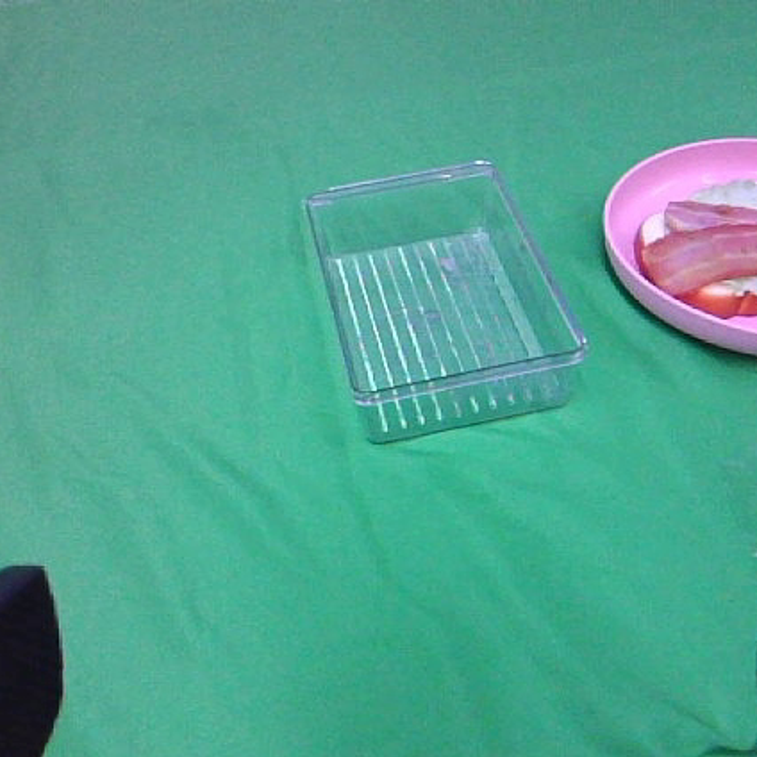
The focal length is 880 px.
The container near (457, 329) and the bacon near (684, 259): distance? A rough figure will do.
From the container near (457, 329) to the bacon near (684, 259) it is 150 millimeters.
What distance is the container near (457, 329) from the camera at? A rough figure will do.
From the lens, the container near (457, 329) is about 562 millimeters away.
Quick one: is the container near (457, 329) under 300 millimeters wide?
Yes.
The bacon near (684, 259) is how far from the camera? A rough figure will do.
The distance between the lens and the bacon near (684, 259) is 560 millimeters.
